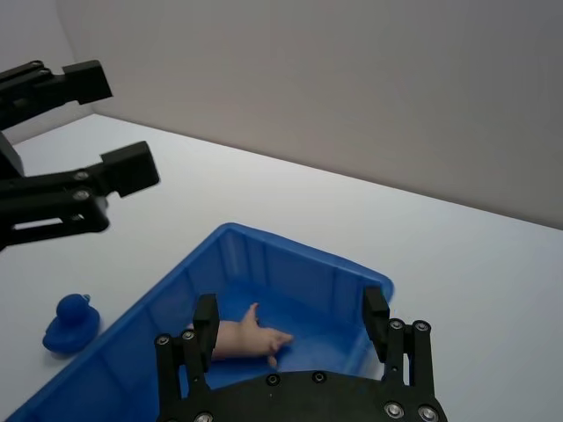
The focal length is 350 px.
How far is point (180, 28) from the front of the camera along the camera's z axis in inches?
22.26

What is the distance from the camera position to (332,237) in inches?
17.38

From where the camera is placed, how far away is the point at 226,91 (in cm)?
59.1

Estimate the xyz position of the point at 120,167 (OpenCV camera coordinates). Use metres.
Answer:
(-0.063, -0.017, 0.136)

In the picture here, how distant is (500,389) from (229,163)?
47.5 cm

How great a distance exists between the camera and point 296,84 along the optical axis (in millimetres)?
518

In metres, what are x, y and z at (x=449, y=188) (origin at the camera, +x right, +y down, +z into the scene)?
(0.238, -0.032, 0.484)

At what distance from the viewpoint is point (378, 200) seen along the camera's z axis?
19.52 inches

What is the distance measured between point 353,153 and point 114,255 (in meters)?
0.366

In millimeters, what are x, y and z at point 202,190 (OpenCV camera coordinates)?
(-121, -33, 543)

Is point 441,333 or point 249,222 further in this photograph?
point 249,222

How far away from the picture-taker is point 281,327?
1.097 feet

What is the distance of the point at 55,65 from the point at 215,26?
0.410 metres

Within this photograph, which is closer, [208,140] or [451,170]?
[451,170]

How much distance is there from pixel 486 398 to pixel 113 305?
0.369 metres

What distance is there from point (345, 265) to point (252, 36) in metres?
0.383

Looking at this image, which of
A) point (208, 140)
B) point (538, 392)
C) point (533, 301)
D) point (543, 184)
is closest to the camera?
point (538, 392)

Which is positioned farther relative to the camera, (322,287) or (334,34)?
(334,34)

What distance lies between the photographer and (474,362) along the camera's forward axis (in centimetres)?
30.1

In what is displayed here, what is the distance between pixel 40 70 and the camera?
171 mm

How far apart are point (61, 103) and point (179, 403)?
15.9 centimetres

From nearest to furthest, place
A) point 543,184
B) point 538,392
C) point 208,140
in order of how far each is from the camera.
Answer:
point 538,392 < point 543,184 < point 208,140

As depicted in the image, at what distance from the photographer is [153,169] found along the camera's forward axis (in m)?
0.142
